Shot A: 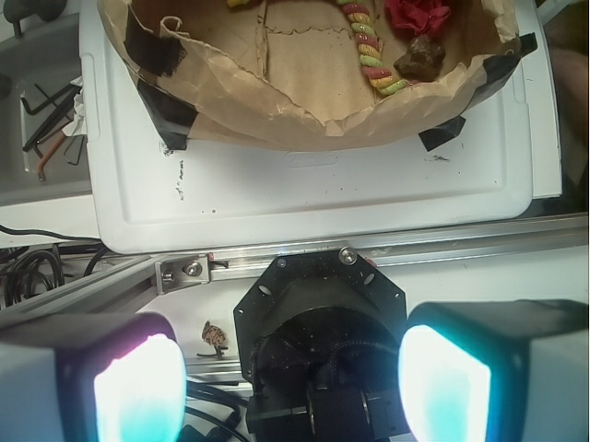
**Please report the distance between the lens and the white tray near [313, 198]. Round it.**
Around 28 centimeters.

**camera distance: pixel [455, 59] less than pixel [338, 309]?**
No.

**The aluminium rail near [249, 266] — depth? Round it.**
Around 29 centimeters.

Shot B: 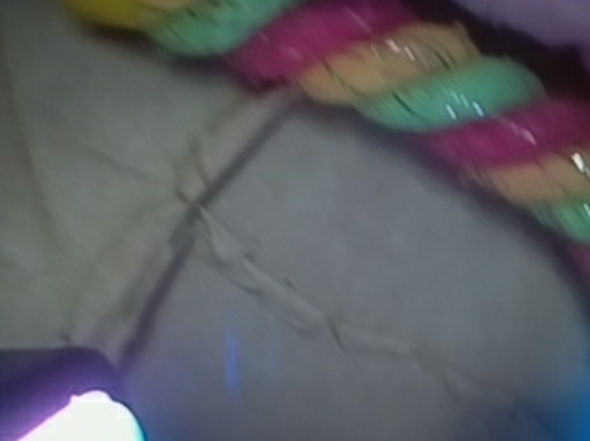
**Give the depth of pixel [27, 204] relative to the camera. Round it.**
Around 10 centimeters.

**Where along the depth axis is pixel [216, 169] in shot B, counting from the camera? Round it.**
Around 10 centimeters.

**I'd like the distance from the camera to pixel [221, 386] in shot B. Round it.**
Around 10 centimeters.

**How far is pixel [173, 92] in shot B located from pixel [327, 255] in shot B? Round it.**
Around 4 centimeters.

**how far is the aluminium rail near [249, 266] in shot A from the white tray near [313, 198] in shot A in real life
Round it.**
Around 9 centimeters.

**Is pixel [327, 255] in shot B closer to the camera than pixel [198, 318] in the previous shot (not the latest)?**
Yes.

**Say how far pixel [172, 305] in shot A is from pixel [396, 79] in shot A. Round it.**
Around 31 centimeters.

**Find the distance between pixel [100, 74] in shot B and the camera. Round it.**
Around 10 centimeters.

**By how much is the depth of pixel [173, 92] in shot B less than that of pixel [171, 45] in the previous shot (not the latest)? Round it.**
4 centimeters.

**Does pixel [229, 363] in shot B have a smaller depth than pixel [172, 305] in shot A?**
Yes.

